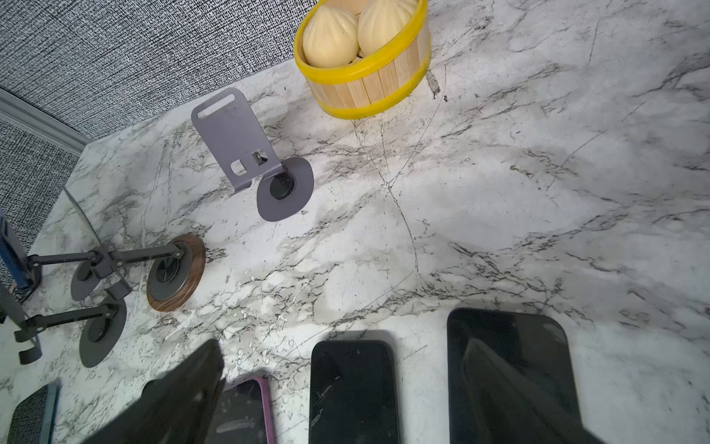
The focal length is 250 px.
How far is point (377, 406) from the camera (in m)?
0.185
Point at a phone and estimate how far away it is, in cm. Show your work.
Position in the image: (353, 395)
Endpoints: (310, 392), (395, 392)
Apparent size = 395 − 310 = 85 px
Actual size ≈ 7.1 cm
Depth = focal length × actual size ÷ apparent size = 250 × 7.1 ÷ 85 = 20.9 cm
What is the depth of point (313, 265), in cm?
26.1
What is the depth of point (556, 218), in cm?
19.6
